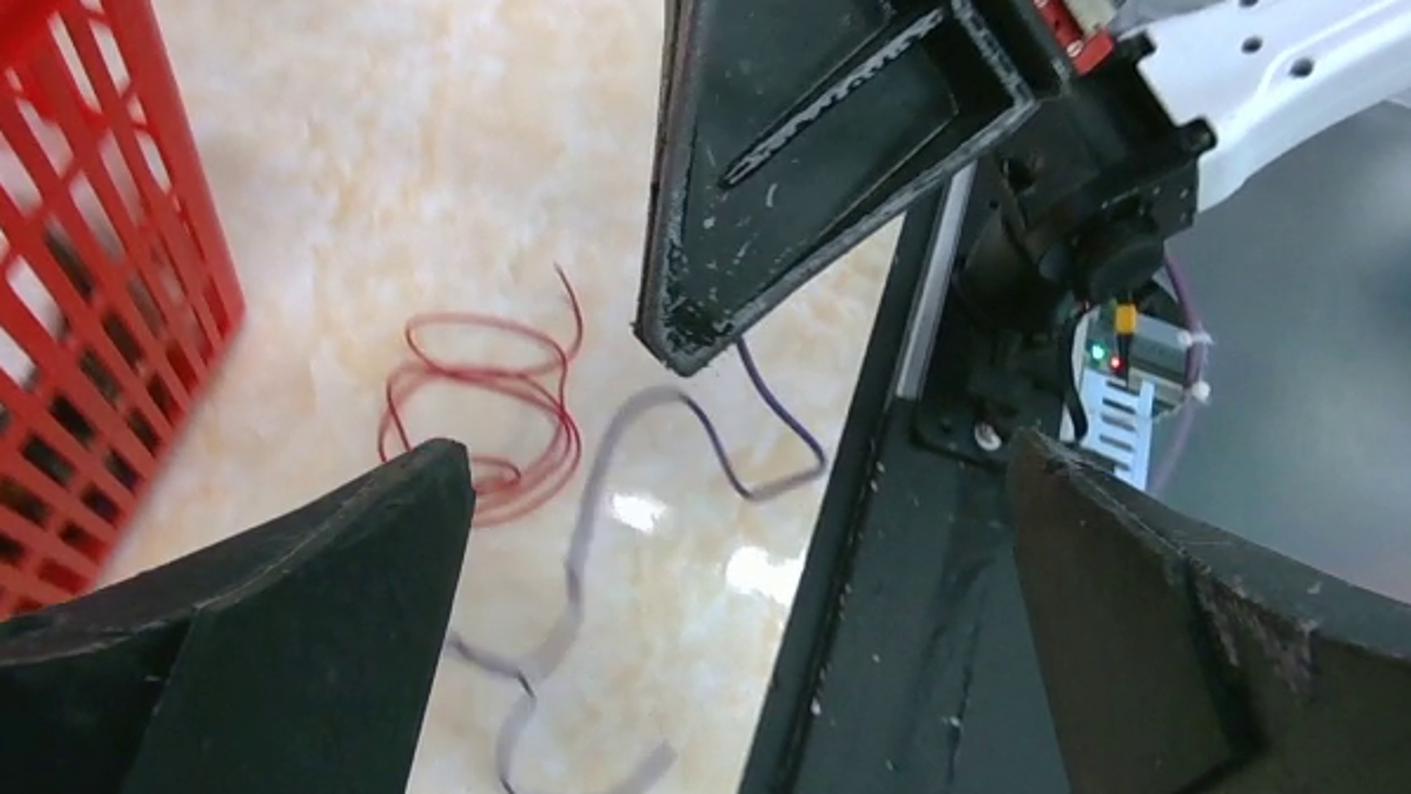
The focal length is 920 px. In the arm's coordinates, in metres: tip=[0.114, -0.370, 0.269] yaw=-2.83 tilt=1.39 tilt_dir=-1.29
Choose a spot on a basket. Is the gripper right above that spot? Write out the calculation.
Basket: at (100, 290)
Spot straight below the gripper: (645, 697)
Offset right in the image ≈ -0.187 m
Offset up in the image ≈ 0.099 m
Image right, in the arm's axes = (cos(yaw), sin(yaw)) = (cos(-2.83), sin(-2.83)) = (-0.952, -0.307)
Image up, in the arm's axes = (-sin(yaw), cos(yaw)) = (0.307, -0.952)
Move = offset right · image right + offset up · image up = -0.187 · (-0.952, -0.307) + 0.099 · (0.307, -0.952) = (0.208, -0.037) m
New position = tip + move = (0.114, -0.370) + (0.208, -0.037) = (0.322, -0.407) m
Distance to move = √(0.208² + (-0.037)²) = 0.211 m
Lined up (within 0.02 m)? 0.211 ≥ 0.02, so no
